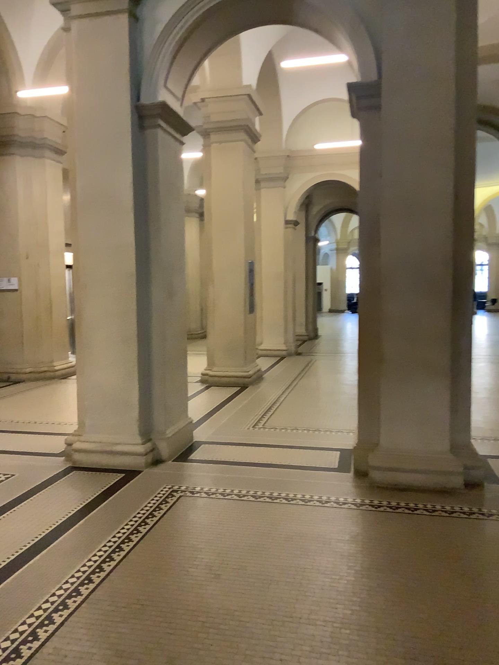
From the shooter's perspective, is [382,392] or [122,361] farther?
[122,361]

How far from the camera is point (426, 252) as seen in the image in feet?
14.0

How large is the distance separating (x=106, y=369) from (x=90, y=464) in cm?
85

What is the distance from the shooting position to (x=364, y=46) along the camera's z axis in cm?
437

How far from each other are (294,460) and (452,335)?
1.72 m

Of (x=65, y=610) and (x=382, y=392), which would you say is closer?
(x=65, y=610)

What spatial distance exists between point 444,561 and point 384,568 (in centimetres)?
37

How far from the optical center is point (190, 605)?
2.72 m

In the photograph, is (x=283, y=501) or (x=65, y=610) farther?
(x=283, y=501)

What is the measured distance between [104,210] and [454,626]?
13.2 ft

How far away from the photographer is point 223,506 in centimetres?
392

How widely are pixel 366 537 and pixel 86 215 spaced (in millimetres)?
3488

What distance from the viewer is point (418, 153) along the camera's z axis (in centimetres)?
423

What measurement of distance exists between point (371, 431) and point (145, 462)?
6.48ft

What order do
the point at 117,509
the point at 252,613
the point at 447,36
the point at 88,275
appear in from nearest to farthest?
the point at 252,613, the point at 117,509, the point at 447,36, the point at 88,275

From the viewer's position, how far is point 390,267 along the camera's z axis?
4.40 meters

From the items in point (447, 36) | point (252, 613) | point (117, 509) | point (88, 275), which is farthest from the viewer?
point (88, 275)

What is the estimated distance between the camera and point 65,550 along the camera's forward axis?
10.7ft

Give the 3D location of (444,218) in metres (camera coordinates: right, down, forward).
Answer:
(1.52, -0.83, 4.27)

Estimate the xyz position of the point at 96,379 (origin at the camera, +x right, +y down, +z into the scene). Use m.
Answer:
(-1.37, 0.49, 4.98)

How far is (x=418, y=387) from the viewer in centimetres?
435

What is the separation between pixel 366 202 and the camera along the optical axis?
4402mm

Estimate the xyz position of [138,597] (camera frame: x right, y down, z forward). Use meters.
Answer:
(-0.56, 1.38, 2.79)
